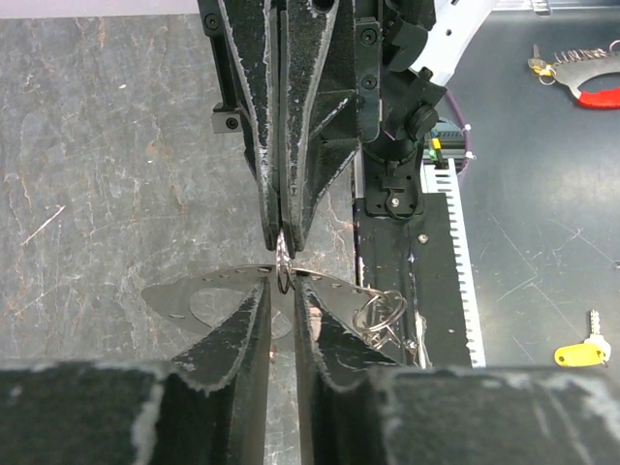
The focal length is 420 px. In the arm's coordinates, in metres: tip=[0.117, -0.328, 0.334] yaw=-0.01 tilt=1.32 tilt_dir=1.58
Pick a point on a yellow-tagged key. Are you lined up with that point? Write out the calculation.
Yellow-tagged key: at (583, 354)
Where the gripper would land, going straight down: (305, 380)
Offset right in the picture: about 0.292 m
Offset up in the picture: about 0.021 m
Picture right, in the arm's axes = (cos(yaw), sin(yaw)) = (cos(-0.01), sin(-0.01)) = (1.000, -0.010)
Picture up, in the arm's axes = (-sin(yaw), cos(yaw)) = (0.010, 1.000)
Move = offset right * picture right + offset up * picture up = 0.292 * (1.000, -0.010) + 0.021 * (0.010, 1.000) = (0.292, 0.018) m
Target = tip + move = (0.117, -0.328) + (0.292, 0.018) = (0.409, -0.310) m
Length of the move = sqrt(0.292^2 + 0.018^2) = 0.293 m
Lined up (within 0.02 m)? 0.293 >= 0.02, so no
